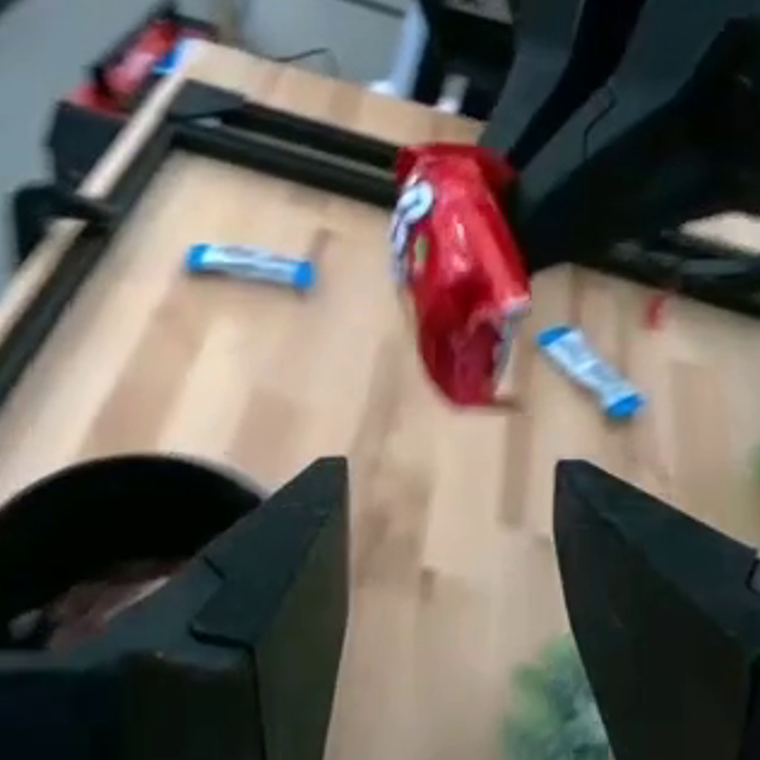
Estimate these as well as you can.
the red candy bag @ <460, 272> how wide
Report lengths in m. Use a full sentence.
The real-world width of the red candy bag @ <460, 272> is close to 0.023 metres.
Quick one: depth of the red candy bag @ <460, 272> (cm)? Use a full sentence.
The distance between the lens and the red candy bag @ <460, 272> is 14.3 centimetres.
